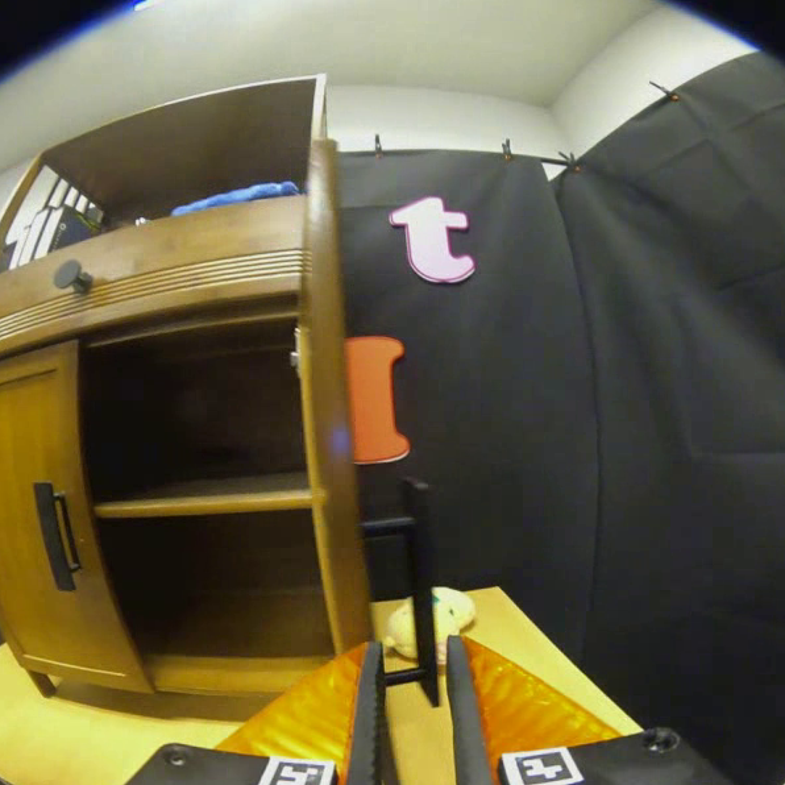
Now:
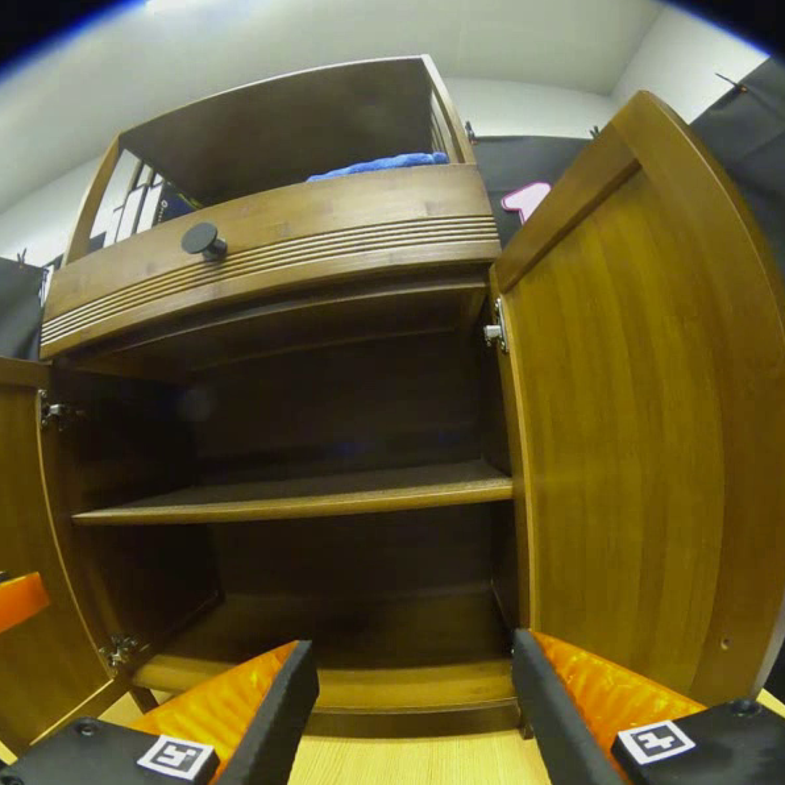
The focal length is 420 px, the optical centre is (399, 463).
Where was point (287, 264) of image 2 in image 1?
[138, 296]
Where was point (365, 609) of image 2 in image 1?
[230, 605]
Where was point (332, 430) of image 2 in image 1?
[199, 437]
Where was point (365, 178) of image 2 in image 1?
[211, 214]
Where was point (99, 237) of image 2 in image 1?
[10, 251]
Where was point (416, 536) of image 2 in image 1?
[275, 538]
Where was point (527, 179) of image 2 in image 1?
[419, 194]
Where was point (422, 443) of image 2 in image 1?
[278, 451]
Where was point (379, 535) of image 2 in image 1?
[242, 537]
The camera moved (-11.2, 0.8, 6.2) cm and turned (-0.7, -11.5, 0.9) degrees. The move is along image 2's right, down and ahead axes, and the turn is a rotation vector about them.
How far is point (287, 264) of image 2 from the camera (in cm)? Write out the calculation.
Same point in image 1: (138, 296)
Lens distortion: too large to triangulate
Depth ≈ 35.7 cm
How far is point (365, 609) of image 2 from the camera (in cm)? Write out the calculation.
Same point in image 1: (230, 605)
Lens distortion: too large to triangulate
Depth ≈ 74.2 cm
